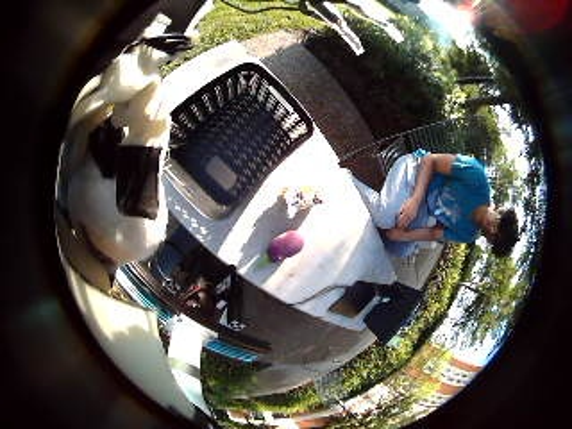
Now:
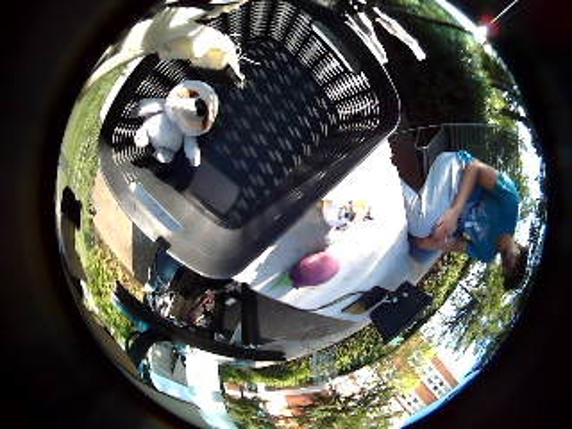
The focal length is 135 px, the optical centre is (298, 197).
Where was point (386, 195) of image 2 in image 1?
[340, 190]
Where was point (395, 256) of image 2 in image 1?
[369, 249]
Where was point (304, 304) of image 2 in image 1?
[288, 296]
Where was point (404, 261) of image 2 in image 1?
[381, 255]
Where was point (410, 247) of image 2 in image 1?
[382, 241]
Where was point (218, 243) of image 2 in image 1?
[217, 210]
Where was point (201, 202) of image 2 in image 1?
[206, 192]
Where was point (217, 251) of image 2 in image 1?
[215, 212]
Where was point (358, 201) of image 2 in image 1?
[305, 186]
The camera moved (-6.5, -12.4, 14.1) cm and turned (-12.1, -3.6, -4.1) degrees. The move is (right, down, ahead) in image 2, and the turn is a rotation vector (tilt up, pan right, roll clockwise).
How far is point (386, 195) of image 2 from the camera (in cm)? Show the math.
Match in image 1: (340, 190)
Lens distortion: too large to triangulate
Estimated depth ≈ 38.2 cm
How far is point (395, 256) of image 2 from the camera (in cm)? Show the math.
Match in image 1: (369, 249)
Lens distortion: too large to triangulate
Estimated depth ≈ 54.4 cm
